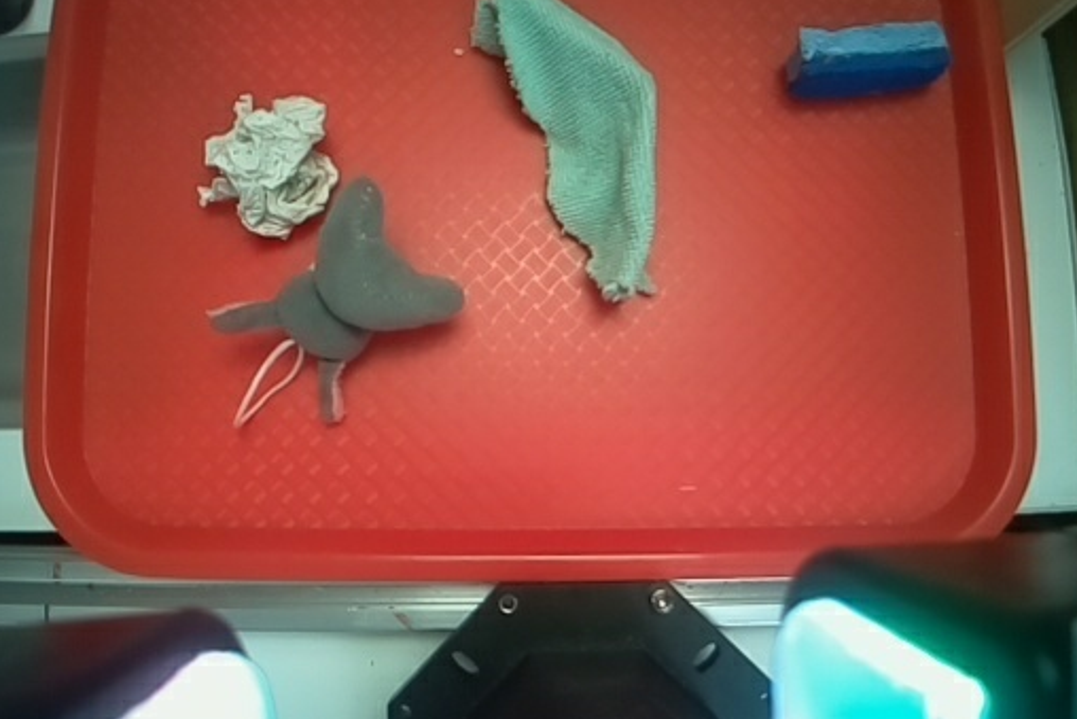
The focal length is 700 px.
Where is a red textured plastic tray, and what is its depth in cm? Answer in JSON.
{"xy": [777, 395], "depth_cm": 28.6}
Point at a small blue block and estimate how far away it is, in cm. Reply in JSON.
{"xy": [868, 60], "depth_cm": 27.2}
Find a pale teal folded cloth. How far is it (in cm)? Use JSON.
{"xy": [586, 121], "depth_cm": 27.2}
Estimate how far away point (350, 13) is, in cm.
29.1
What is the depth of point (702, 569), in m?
0.27
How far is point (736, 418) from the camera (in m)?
0.28
